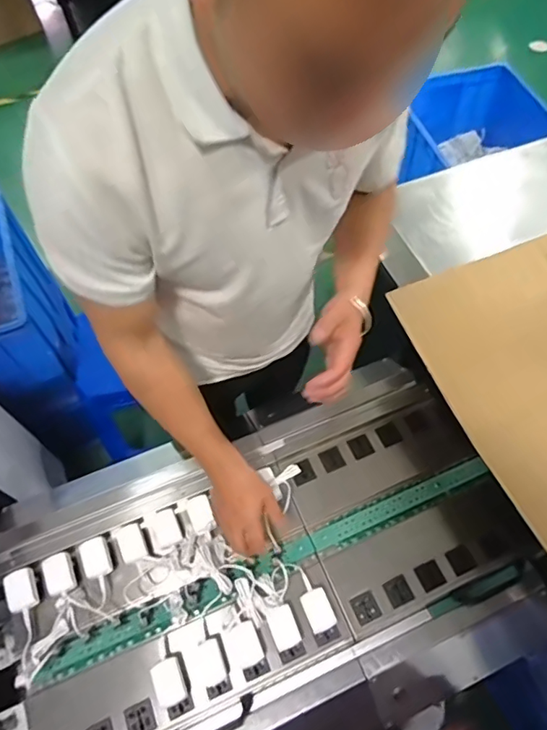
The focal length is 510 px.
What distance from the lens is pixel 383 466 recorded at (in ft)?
3.047

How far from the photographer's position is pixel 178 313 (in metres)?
0.712

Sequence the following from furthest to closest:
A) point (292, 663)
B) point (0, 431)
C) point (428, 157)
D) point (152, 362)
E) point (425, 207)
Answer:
1. point (428, 157)
2. point (0, 431)
3. point (425, 207)
4. point (292, 663)
5. point (152, 362)

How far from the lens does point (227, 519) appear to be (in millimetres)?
738

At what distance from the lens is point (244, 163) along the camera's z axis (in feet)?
1.660

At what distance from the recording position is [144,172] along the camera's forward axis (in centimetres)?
47.4

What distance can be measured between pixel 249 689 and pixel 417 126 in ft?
4.594

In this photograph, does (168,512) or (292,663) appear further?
(168,512)

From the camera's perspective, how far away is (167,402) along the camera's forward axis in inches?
27.58

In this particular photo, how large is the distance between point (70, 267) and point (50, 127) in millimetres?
154

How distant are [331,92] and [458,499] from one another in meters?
0.749

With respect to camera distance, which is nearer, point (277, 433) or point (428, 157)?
point (277, 433)

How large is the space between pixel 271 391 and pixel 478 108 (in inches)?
45.72

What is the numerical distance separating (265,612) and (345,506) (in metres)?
0.225

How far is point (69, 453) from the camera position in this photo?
143.9 cm

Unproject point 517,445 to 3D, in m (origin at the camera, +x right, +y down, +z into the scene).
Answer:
(0.380, 0.126, 0.773)

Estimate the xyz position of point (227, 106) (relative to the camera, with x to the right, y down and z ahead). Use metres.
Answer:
(-0.039, -0.224, 0.459)

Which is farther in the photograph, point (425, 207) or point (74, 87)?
point (425, 207)

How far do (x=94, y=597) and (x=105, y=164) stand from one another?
686mm

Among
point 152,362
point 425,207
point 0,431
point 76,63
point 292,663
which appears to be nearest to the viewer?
point 76,63

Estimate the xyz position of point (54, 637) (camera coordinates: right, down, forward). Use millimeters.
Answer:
(-340, 426, 802)

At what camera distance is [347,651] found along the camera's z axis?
0.793 m

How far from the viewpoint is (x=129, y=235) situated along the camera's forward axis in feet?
1.659
